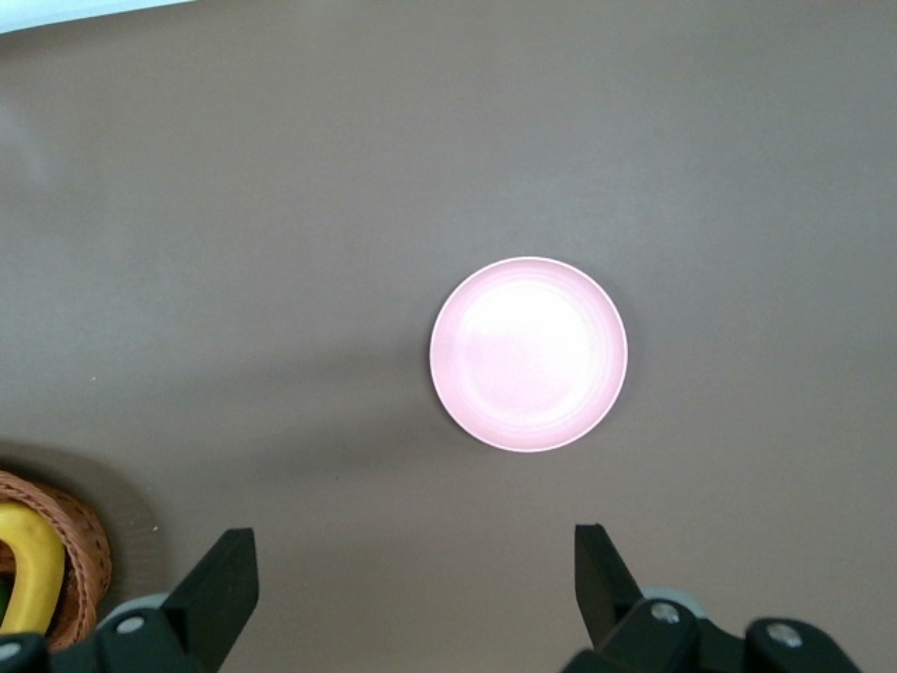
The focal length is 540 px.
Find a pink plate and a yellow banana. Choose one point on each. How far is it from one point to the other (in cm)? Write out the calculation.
Pink plate: pixel (527, 347), depth ≈ 56.3 cm
Yellow banana: pixel (35, 546), depth ≈ 54.1 cm
Gap across the image ≈ 53.6 cm
Depth gap = 56.3 − 54.1 = 2.2 cm
Total distance = √(gap across the image² + depth gap²) = √(53.6² + 2.2²) = 53.6 cm
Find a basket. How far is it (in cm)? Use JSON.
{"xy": [88, 554], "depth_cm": 54.3}
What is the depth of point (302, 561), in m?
0.599
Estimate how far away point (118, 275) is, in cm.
57.9
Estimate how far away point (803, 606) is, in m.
0.583
